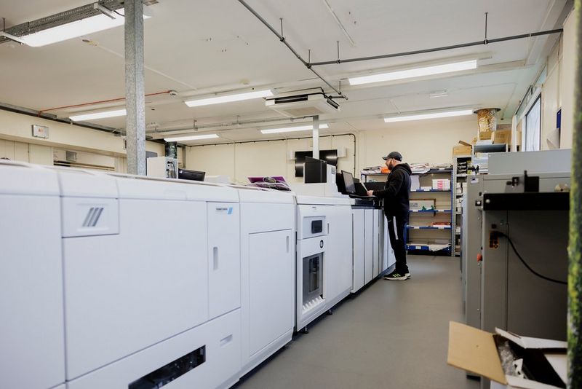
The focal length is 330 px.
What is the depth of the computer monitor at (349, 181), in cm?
404.3
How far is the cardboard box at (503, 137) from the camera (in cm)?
614.1
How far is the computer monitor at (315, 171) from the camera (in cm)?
336.1
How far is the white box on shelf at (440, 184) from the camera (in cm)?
675.8
